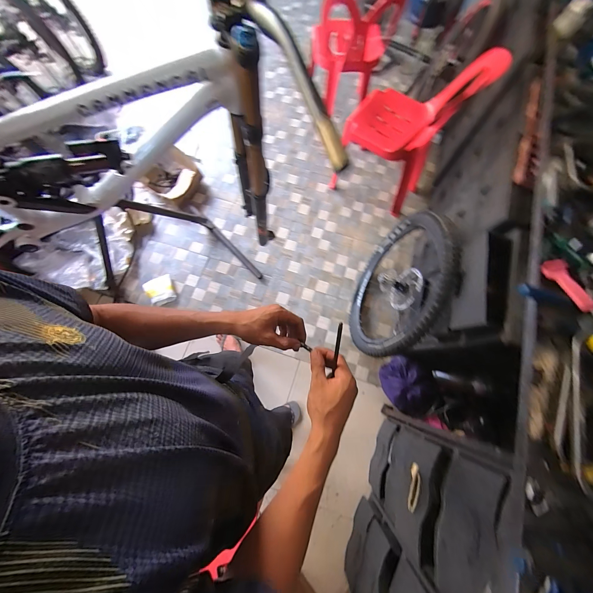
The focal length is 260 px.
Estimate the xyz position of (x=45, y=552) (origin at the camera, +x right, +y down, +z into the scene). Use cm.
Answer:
(-12.3, 12.5, 12.8)

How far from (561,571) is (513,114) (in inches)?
53.12

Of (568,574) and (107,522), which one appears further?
(568,574)

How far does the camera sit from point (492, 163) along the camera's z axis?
3.295 feet

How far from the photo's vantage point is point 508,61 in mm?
978

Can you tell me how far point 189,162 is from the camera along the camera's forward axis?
1554mm

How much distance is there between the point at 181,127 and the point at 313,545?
1644 mm

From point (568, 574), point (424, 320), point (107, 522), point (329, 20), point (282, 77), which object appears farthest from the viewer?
point (282, 77)

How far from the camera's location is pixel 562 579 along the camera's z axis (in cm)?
44.1

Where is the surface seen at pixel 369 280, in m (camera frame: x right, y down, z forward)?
(0.412, -0.088, 1.483)

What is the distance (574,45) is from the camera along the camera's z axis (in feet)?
3.022

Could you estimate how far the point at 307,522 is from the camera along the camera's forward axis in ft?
1.101

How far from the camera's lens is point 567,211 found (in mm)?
628

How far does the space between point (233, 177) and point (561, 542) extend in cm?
188.8

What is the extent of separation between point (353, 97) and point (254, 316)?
2.178m

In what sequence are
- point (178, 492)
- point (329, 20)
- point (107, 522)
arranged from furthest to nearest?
point (329, 20)
point (178, 492)
point (107, 522)

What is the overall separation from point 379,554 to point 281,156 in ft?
6.631

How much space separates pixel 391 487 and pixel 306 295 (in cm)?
94.1

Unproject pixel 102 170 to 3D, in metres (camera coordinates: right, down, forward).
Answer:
(-0.451, -0.293, 0.607)

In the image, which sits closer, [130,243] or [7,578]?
[7,578]

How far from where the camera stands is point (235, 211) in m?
1.649

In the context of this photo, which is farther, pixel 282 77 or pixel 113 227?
pixel 282 77

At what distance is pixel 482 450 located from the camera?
0.641 m
